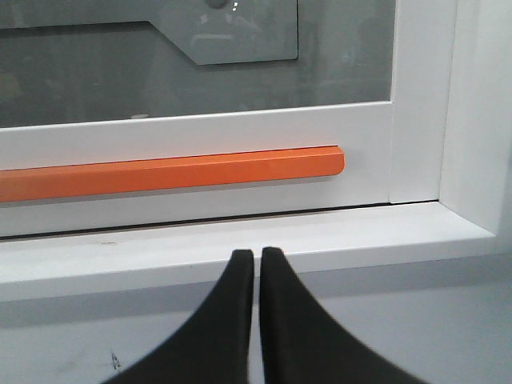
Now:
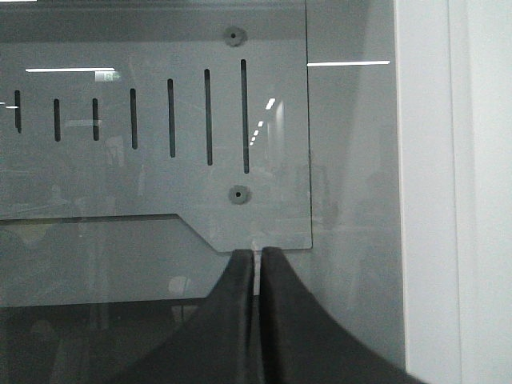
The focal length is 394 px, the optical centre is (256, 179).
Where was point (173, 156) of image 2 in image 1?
out of view
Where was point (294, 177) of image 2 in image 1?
out of view
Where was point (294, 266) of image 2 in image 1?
[275, 77]
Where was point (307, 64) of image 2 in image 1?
out of view
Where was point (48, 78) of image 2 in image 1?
out of view
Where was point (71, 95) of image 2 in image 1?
out of view
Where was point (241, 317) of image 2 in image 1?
on the gripper
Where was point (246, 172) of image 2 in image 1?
out of view
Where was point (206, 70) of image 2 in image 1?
out of view
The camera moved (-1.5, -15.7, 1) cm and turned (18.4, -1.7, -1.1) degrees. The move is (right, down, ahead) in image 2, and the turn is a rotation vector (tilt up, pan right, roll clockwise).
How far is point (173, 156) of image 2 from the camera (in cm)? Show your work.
In image 1: out of view, so can't triangulate
Estimated depth ≈ 102.1 cm
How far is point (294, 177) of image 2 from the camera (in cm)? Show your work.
In image 1: out of view, so can't triangulate
Estimated depth ≈ 104.9 cm
